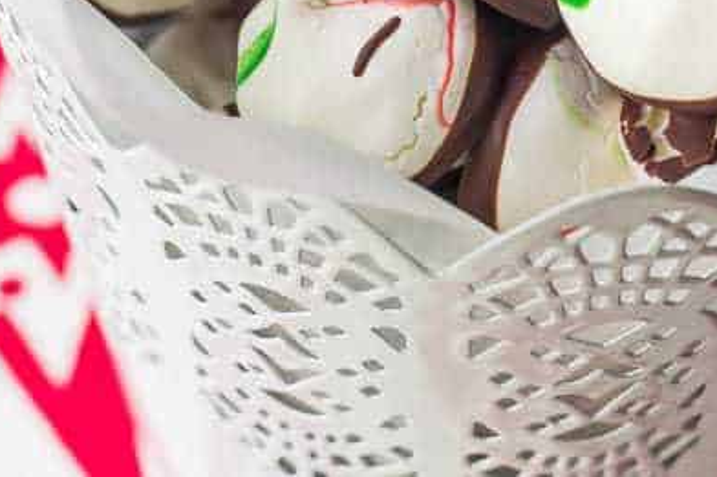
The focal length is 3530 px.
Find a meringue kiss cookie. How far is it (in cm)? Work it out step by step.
Position in the image: (372, 55)
Edge pixels: (251, 10), (491, 101)
Span in pixels = √((491 - 251)² + (101 - 10)²) = 257 px
True span ≈ 3.7 cm
Depth = focal length × true span / span in pixels = 3530 × 3.7 / 257 = 50.8 cm
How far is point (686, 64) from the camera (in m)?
0.499
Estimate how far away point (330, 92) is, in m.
0.504
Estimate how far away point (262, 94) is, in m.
0.508
